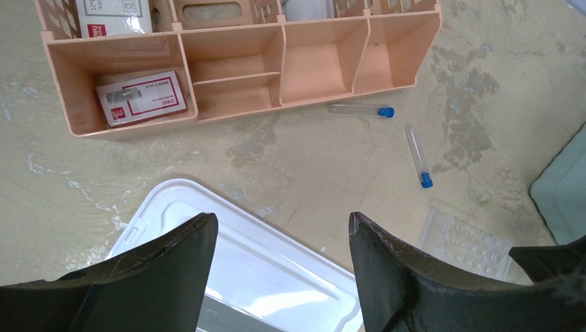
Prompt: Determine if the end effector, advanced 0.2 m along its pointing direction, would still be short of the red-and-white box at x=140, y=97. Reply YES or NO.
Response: NO

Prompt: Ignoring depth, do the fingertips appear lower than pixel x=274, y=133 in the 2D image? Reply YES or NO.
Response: YES.

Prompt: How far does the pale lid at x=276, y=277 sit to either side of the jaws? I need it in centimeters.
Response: In the left-right direction, the pale lid at x=276, y=277 is displaced from the claw by 1.5 cm left.

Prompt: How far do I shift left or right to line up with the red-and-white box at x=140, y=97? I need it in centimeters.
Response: Measured sideways from the fingers, the position of the red-and-white box at x=140, y=97 is 13.6 cm left.

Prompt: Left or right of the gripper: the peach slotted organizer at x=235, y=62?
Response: Relative to the end effector, the peach slotted organizer at x=235, y=62 falls on the left.

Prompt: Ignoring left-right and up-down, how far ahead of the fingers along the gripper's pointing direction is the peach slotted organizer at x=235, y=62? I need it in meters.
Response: The gripper's remaining advance to be level with the peach slotted organizer at x=235, y=62 is 0.202 m.

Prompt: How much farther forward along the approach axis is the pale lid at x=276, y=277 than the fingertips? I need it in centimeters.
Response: Only counting the approach direction, the pale lid at x=276, y=277 is forward of the fingertip plane by 5.1 cm.

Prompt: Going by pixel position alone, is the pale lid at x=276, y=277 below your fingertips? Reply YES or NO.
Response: YES.

